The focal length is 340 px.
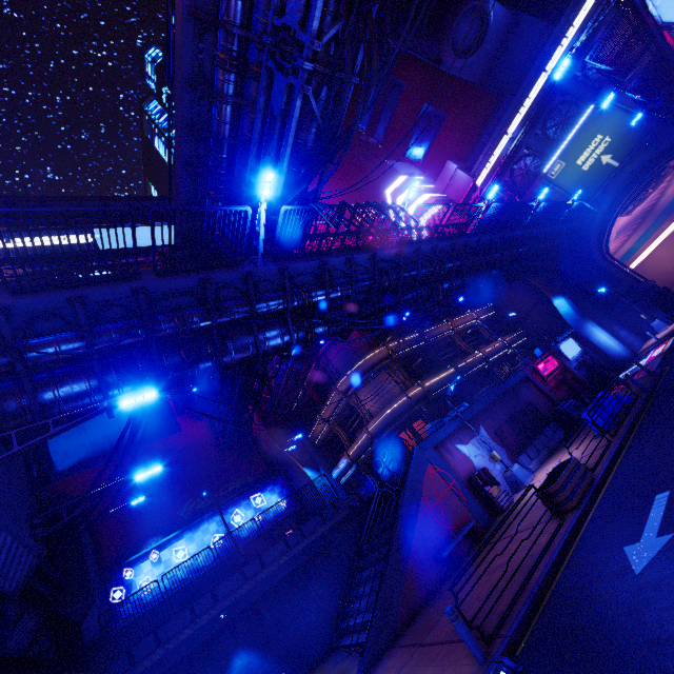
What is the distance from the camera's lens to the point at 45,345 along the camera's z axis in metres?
8.86

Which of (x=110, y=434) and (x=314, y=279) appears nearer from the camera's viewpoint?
(x=314, y=279)

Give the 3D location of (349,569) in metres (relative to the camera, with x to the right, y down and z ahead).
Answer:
(0.66, 12.67, 18.39)

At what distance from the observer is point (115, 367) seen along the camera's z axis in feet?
32.2

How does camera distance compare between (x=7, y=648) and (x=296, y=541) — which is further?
(x=296, y=541)

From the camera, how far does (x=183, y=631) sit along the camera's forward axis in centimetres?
1470

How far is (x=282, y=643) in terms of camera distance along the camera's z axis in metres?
15.5

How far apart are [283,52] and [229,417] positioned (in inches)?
814

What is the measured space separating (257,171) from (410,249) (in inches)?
328

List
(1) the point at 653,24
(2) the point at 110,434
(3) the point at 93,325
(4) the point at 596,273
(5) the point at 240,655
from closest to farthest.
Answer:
(3) the point at 93,325
(5) the point at 240,655
(1) the point at 653,24
(2) the point at 110,434
(4) the point at 596,273

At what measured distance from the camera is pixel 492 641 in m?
7.45

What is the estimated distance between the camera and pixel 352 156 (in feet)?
205

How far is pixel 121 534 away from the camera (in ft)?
71.8

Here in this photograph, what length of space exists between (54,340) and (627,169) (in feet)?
144

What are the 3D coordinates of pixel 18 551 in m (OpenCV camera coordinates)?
(-7.67, 5.16, 8.12)

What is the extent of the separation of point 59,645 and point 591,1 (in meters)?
54.8

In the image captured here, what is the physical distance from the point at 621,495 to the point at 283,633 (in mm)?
15393

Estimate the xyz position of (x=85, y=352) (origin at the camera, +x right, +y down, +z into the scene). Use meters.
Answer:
(-6.37, 0.39, 8.55)

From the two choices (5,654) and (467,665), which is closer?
(467,665)

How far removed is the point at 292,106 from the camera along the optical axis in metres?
10.9

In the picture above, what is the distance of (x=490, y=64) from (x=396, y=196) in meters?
20.4

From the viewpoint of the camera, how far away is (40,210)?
744 centimetres

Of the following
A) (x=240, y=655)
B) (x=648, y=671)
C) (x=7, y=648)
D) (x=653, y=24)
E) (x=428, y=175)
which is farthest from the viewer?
(x=428, y=175)
